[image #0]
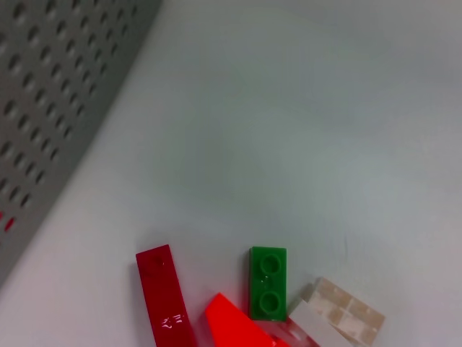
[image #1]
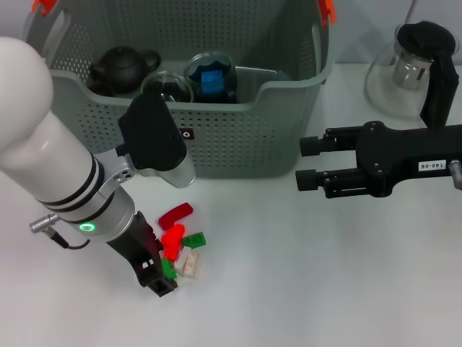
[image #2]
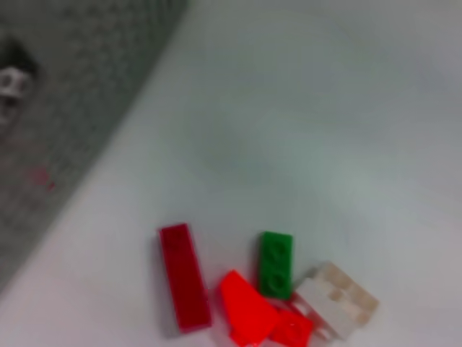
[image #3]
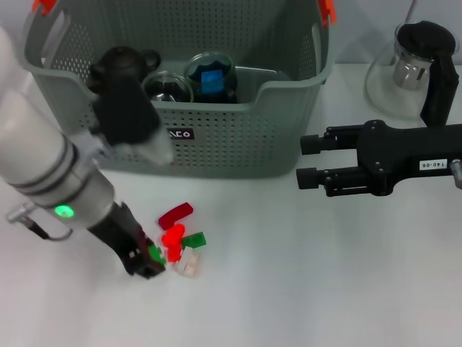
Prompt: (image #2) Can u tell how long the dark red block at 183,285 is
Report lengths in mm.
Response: Estimated 49mm.

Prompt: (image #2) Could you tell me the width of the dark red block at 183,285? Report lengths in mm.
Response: The dark red block at 183,285: about 15mm.

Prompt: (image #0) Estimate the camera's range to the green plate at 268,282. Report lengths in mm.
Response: Around 190mm.

